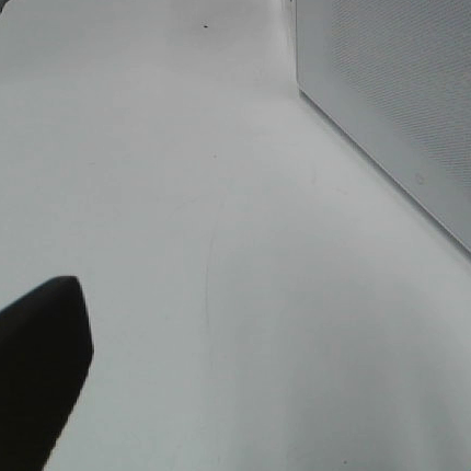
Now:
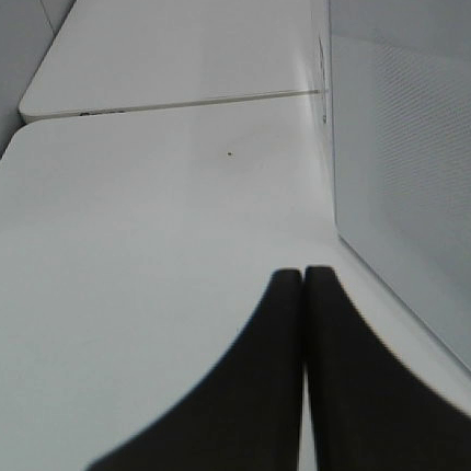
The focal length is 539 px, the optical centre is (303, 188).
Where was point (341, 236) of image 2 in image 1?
[301, 90]
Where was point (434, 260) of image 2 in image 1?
[370, 95]
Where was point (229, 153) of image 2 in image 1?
[205, 26]
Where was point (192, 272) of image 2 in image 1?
[175, 117]
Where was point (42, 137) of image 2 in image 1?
[31, 7]
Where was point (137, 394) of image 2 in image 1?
[135, 200]
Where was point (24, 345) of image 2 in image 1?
[38, 167]
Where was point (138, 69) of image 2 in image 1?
out of view
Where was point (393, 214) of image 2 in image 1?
[341, 61]
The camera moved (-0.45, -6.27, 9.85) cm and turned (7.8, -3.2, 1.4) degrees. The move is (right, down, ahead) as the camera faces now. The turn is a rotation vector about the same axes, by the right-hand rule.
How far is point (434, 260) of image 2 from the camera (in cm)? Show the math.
Same point in image 1: (370, 95)
Lens distortion: small
Without the rotation = (370, 95) rotated by (-7.8, 3.2, -1.4) degrees = (398, 167)
Parallax in y = 167 − 260 = -93 px
Pixels from centre = 167 − 188 = -21 px
Depth = (focal length × move down − pixels from centre × move ahead) / parallax = (539 × (-6.27) − (-21) × 9.85) / (-93) = (-3379.53 − (-206.85)) / (-93) = -3172.68 / (-93) = 34.1 cm
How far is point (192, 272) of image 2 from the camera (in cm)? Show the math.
Same point in image 1: (175, 117)
Lens distortion: small
Without the rotation = (175, 117) rotated by (-7.8, 3.2, -1.4) degrees = (207, 194)
Parallax in y = 194 − 272 = -78 px
Pixels from centre = 194 − 188 = 6 px
Depth = (focal length × move down − pixels from centre × move ahead) / parallax = (539 × (-6.27) − 6 × 9.85) / (-78) = (-3379.53 − 59.1) / (-78) = -3438.63 / (-78) = 44.1 cm
